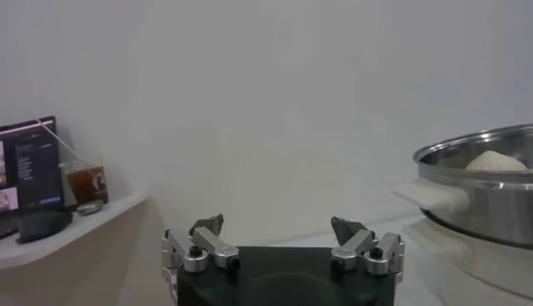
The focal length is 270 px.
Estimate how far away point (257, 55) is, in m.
0.684
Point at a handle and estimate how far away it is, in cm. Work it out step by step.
Position in the image: (431, 195)
Opposite edges: (399, 188), (467, 205)
Size in pixels = √((467 − 399)² + (205 − 188)²) = 70 px
Physical size ≈ 8.2 cm
Depth = focal length × physical size ÷ size in pixels = 270 × 8.2 ÷ 70 = 31.6 cm
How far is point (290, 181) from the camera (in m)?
0.723
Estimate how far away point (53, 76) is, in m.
0.718
